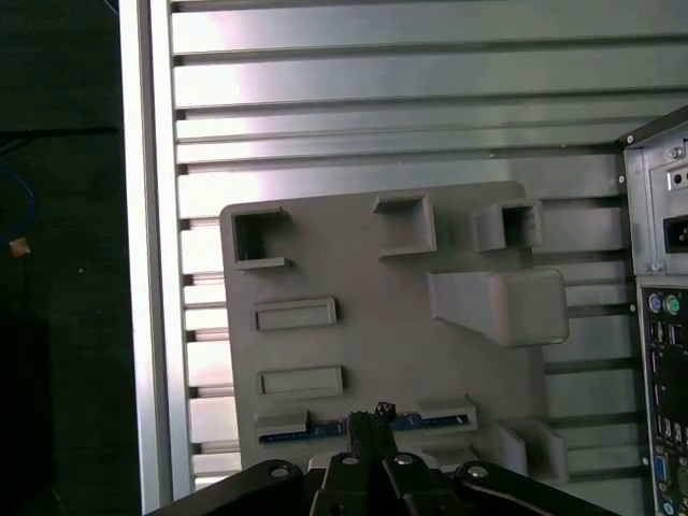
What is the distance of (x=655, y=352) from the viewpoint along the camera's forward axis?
11.22 inches

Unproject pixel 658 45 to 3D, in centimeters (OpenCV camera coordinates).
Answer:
(23.6, -16.3, 31.5)

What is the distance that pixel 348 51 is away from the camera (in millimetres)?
312

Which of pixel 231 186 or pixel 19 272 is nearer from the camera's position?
pixel 231 186

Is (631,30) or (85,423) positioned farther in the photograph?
(85,423)

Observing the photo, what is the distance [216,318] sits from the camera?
11.90 inches

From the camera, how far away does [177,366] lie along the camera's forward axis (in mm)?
301

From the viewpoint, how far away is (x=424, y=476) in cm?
10.6

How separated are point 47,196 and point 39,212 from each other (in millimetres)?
49

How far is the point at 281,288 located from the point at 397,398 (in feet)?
0.364

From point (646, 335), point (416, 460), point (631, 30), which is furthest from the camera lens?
point (631, 30)

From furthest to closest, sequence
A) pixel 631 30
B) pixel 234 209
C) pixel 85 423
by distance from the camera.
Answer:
pixel 85 423 → pixel 631 30 → pixel 234 209

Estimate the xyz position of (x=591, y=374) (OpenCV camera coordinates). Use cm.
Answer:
(18.2, 8.1, 30.8)

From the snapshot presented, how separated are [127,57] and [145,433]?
10.65 inches

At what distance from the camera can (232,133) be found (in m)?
0.307

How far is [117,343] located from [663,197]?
1.186 meters

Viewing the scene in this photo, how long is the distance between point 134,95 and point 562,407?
1.259 ft

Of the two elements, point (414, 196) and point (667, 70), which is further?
point (667, 70)

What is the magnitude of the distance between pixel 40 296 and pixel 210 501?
1289mm

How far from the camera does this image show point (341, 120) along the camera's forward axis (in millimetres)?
308

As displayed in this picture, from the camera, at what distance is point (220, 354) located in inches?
11.87

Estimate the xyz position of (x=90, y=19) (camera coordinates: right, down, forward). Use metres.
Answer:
(-0.700, -0.679, 1.171)

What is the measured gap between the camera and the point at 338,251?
0.298 m
